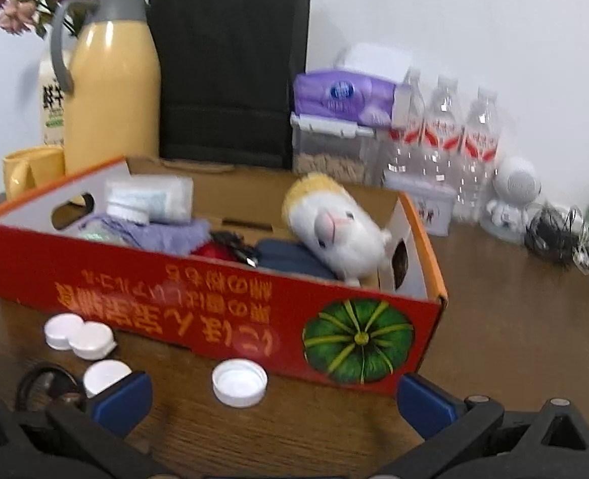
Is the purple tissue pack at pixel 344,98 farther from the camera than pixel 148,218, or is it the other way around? The purple tissue pack at pixel 344,98.
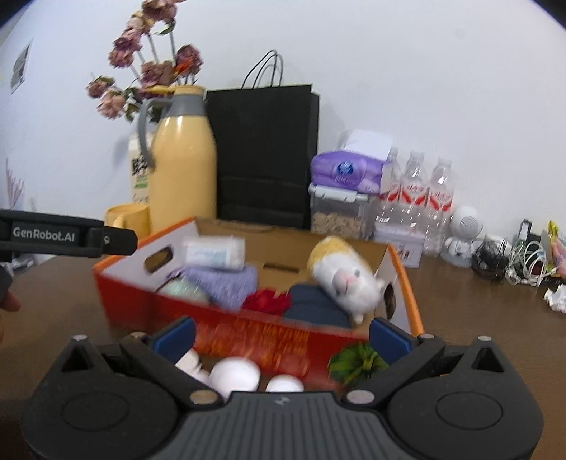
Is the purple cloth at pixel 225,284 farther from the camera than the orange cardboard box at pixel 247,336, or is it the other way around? The purple cloth.
